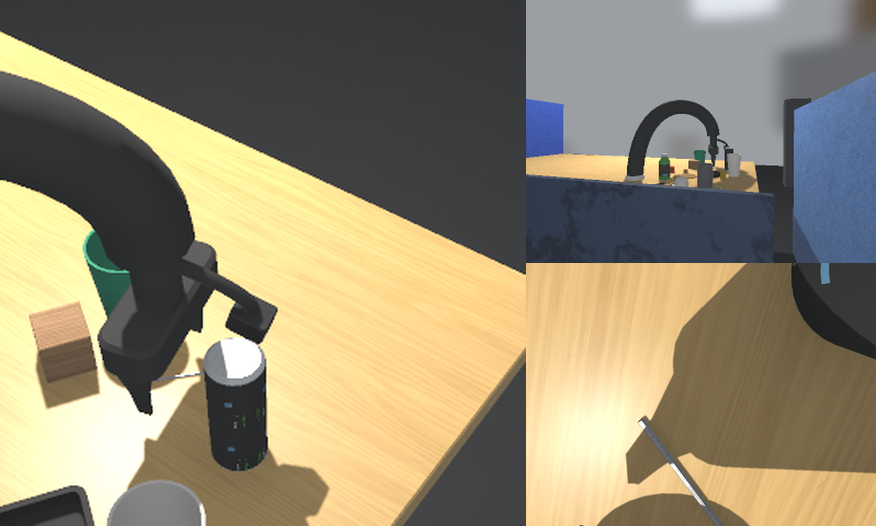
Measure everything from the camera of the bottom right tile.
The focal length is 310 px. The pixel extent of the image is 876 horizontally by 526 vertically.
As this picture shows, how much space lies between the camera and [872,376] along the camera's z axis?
0.117m

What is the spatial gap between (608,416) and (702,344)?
49 mm

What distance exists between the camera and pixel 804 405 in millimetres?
121

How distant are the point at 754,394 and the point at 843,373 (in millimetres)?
34

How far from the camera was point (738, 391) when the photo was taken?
0.121 metres

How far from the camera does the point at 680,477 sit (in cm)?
13.0

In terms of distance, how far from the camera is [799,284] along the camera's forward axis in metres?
0.095

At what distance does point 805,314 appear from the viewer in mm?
101

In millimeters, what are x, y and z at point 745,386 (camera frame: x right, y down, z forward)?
(17, -3, 120)

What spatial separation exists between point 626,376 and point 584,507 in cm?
6.6

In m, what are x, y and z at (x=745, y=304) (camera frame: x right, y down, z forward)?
(0.016, -0.032, 0.112)

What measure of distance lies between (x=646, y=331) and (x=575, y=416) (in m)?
0.046

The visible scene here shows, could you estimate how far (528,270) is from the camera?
11.2 centimetres

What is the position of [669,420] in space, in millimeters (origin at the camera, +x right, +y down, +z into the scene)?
(-13, 11, 126)

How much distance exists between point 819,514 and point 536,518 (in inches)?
5.06

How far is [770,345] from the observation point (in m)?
0.115

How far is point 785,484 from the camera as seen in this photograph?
132 mm

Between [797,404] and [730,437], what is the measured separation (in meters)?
0.030
